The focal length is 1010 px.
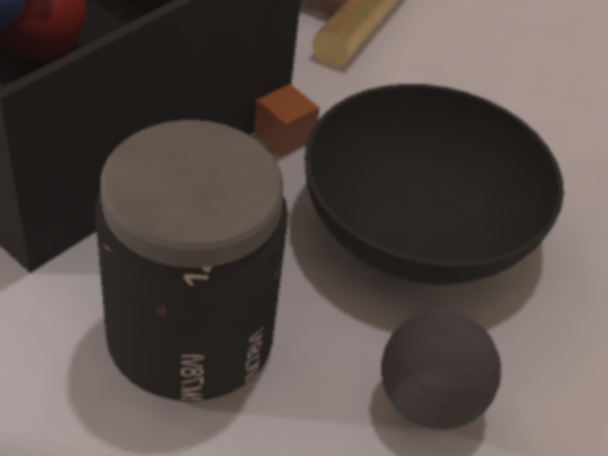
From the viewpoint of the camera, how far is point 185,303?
1.394 ft

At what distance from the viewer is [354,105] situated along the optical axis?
585 mm

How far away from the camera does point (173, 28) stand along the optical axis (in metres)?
0.508

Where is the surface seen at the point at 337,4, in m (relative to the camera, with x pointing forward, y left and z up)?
(0.695, -0.022, 0.152)

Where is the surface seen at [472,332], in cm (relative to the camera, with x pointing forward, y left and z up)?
(46.4, -7.7, -4.8)

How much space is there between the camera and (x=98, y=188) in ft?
1.756

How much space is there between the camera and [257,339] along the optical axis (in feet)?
1.540

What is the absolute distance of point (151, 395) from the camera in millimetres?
488

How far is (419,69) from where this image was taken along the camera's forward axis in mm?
682

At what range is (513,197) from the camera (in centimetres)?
58.2

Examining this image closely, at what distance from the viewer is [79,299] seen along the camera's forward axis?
0.523 meters

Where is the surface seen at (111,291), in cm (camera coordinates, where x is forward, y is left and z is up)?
(44.6, 8.6, -2.8)
